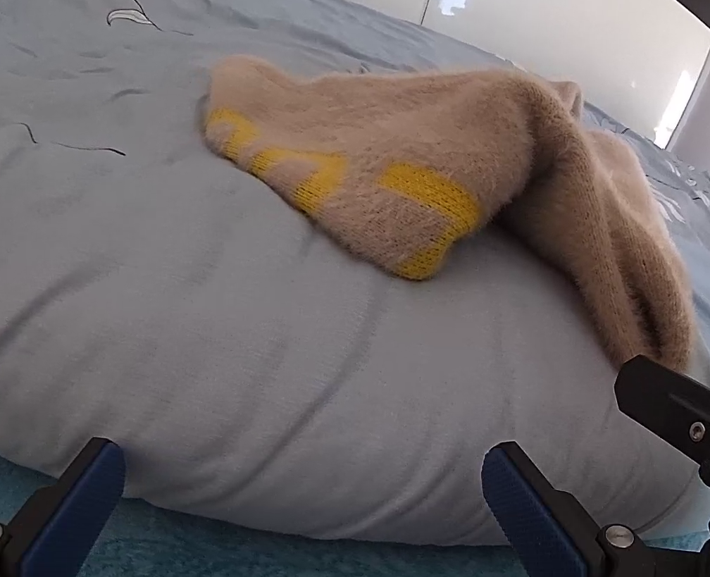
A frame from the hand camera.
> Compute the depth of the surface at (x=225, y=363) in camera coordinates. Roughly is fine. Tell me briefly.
Estimated at 0.12 m.
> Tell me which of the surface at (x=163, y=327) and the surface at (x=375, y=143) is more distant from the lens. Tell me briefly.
The more distant is the surface at (x=375, y=143).
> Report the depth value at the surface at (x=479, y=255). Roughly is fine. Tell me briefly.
Its depth is about 0.20 m.
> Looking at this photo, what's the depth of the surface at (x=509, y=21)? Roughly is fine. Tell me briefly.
It's 1.06 m away.
